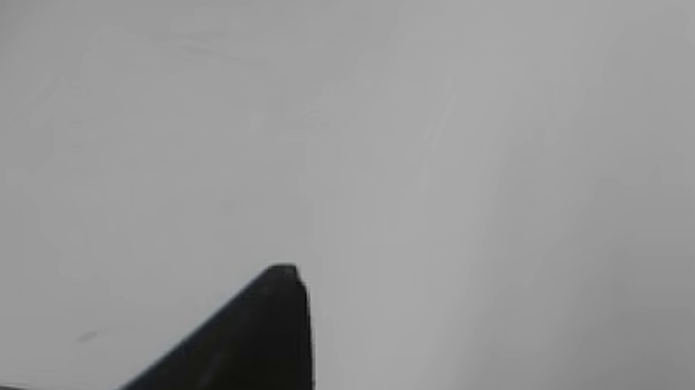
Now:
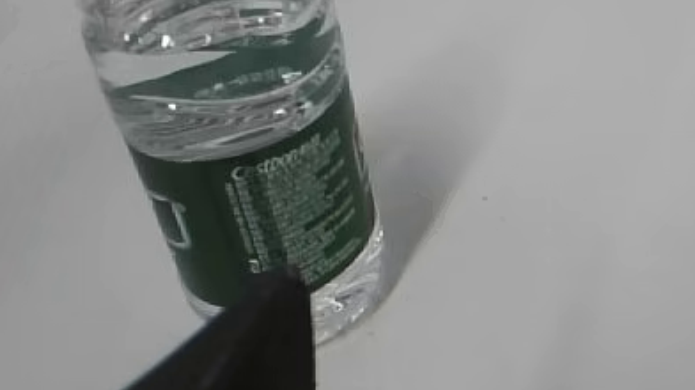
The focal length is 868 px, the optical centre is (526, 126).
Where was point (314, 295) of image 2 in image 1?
out of view
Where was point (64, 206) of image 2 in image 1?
out of view
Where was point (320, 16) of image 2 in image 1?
out of view
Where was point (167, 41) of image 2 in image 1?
out of view
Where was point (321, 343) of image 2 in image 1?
out of view
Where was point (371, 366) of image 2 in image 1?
out of view
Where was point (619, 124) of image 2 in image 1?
out of view
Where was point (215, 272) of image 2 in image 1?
out of view
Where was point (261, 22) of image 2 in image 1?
out of view
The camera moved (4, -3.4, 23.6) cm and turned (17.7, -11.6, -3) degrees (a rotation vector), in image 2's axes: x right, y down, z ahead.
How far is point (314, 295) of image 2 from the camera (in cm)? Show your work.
In image 1: out of view, so can't triangulate
Estimated depth ≈ 24.0 cm
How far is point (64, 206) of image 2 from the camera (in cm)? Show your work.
In image 1: out of view, so can't triangulate
Estimated depth ≈ 32.1 cm
